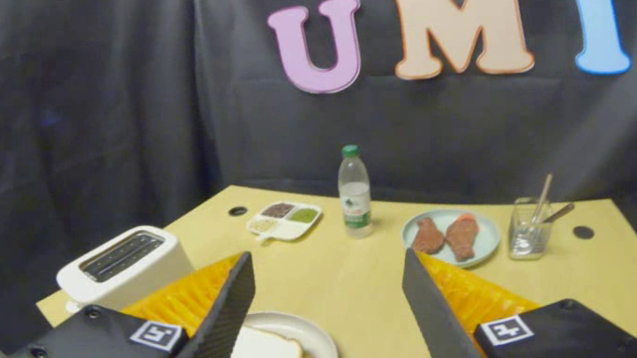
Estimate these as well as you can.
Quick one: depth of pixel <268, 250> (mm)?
659 mm.
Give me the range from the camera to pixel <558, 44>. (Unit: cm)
49.3 cm.
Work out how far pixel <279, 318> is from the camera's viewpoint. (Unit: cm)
42.7 cm.
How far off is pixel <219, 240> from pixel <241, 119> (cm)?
51.9 cm.
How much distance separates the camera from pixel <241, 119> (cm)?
102.2 cm.
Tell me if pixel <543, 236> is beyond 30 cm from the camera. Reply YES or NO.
YES.
